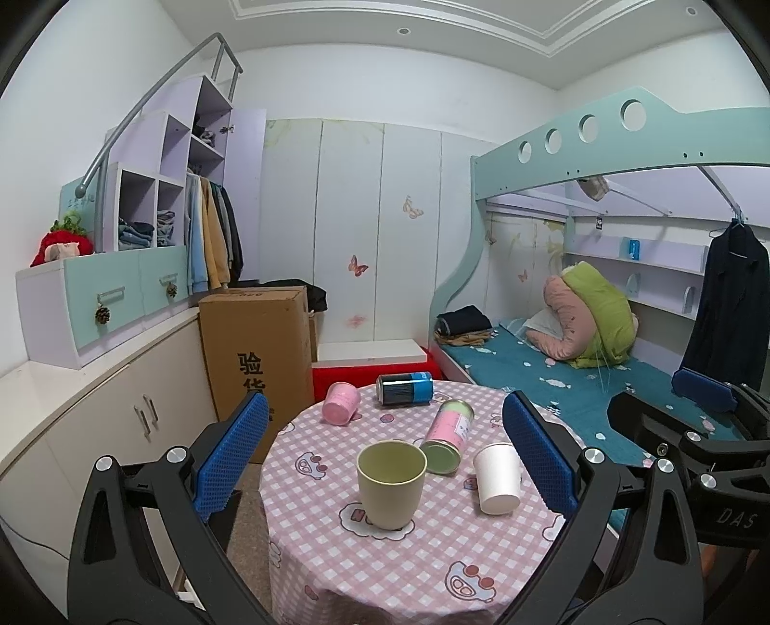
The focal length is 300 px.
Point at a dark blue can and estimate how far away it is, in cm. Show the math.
Position in the image: (405, 388)
Edges: (376, 392), (433, 387)
Apparent size = √((433 − 376)² + (392 − 387)²) = 57 px
Actual size ≈ 11.8 cm
Distance from the camera = focal length × actual size ÷ apparent size = 300 × 11.8 ÷ 57 = 62.1 cm
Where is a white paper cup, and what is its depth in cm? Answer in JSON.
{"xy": [496, 477], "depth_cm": 31.8}
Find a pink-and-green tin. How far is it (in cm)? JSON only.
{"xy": [447, 436], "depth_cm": 39.6}
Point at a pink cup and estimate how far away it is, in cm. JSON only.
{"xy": [340, 403], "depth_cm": 51.8}
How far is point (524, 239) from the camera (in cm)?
198.1
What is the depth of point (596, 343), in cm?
131.2
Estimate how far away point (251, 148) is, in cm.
147.1
